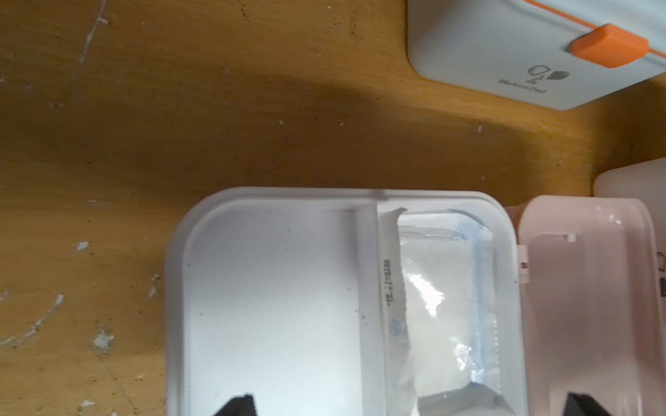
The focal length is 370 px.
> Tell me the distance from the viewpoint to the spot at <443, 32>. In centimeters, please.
25.6
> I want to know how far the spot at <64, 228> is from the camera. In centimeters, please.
24.2
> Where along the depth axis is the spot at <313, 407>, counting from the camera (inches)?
6.3
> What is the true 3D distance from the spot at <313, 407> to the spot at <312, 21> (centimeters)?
25.2
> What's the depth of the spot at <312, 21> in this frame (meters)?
0.295
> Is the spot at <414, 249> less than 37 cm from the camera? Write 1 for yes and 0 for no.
1
